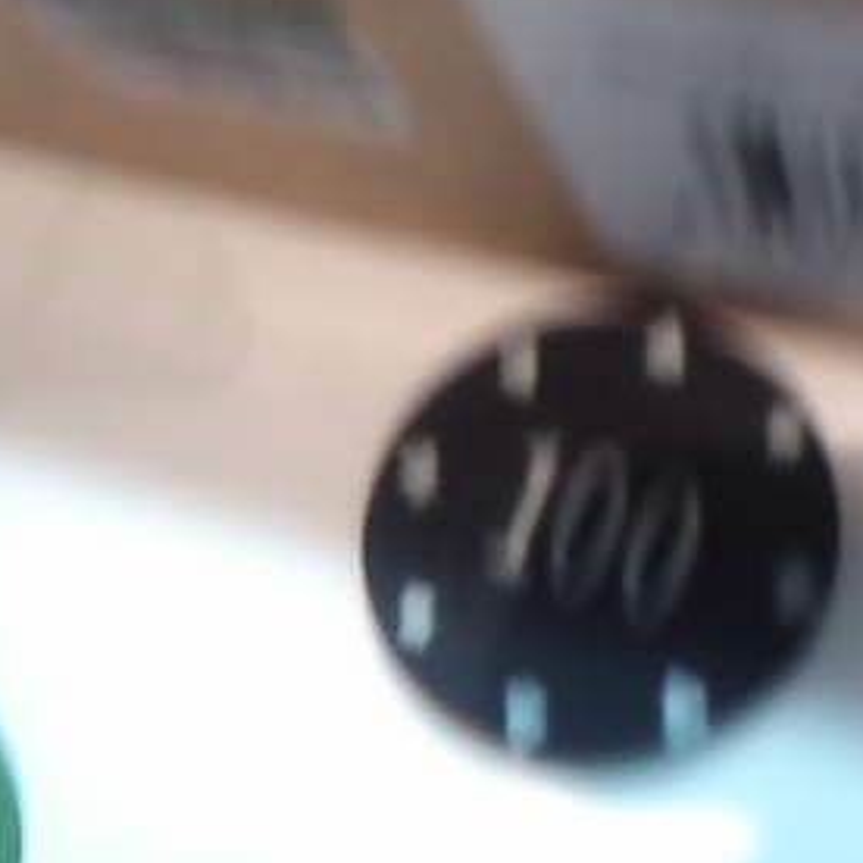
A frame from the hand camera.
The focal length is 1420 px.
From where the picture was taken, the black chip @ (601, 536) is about 11.3 centimeters away.
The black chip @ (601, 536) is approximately 3.7 centimeters in width.
